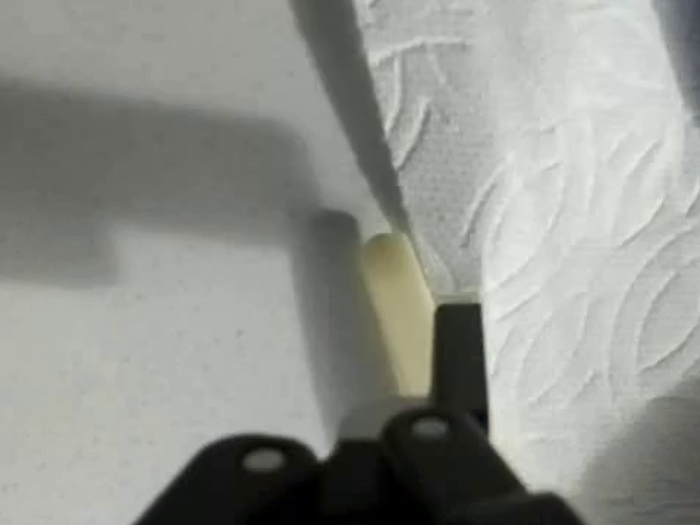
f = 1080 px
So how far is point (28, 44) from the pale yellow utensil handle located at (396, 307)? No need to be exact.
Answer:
I get 3 inches.
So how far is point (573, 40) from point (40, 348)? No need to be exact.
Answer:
I get 4 inches.
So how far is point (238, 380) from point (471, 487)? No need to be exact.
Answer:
I get 4 inches.
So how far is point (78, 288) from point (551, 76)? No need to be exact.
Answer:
I get 4 inches.
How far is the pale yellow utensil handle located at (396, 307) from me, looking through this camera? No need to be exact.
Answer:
It's 8 inches away.
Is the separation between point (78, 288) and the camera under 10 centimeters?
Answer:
No
